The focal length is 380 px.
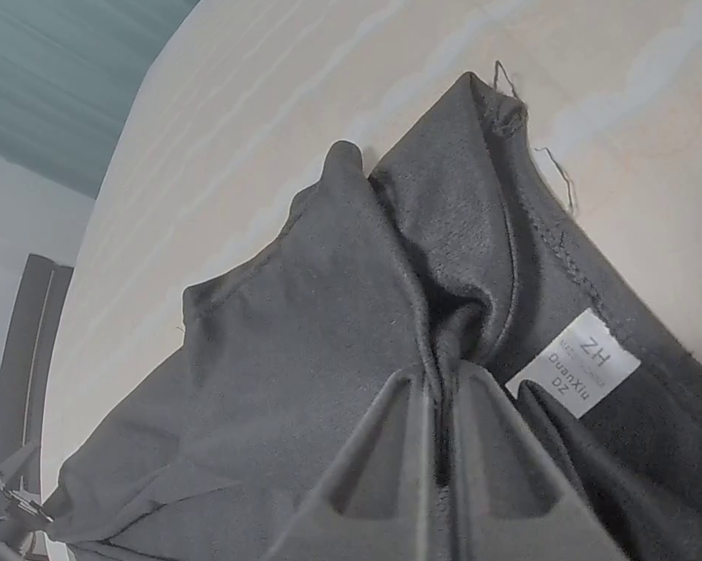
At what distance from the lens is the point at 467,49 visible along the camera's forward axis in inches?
5.36

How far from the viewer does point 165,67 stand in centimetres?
84.8

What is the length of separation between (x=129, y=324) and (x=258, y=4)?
398 millimetres

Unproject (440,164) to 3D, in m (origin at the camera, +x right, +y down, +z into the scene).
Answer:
(0.028, -0.035, 0.113)

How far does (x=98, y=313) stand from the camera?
1.601ft

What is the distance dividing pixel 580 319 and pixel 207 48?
0.636 meters

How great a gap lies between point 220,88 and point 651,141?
407 mm

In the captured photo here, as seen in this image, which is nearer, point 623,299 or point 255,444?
point 623,299

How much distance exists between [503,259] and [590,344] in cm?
3.2

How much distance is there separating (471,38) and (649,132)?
9.1cm

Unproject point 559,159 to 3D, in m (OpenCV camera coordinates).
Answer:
(0.063, -0.034, 0.101)

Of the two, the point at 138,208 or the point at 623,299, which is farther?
the point at 138,208

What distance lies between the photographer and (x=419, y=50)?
0.158 meters

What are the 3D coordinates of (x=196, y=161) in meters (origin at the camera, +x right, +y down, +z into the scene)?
(-0.148, -0.104, 0.346)

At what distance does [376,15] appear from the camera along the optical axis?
7.66 inches

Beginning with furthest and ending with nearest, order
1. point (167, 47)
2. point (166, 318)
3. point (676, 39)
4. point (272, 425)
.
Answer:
point (167, 47)
point (166, 318)
point (272, 425)
point (676, 39)

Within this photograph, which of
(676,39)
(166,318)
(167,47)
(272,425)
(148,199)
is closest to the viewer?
(676,39)

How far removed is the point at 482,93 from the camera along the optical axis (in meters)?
0.117

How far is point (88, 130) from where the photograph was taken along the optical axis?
5.763 ft

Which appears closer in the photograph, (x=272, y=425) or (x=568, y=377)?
(x=568, y=377)

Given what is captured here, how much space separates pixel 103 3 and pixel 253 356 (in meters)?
1.794

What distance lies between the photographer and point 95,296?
21.14 inches

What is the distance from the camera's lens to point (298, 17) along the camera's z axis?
28.6 cm
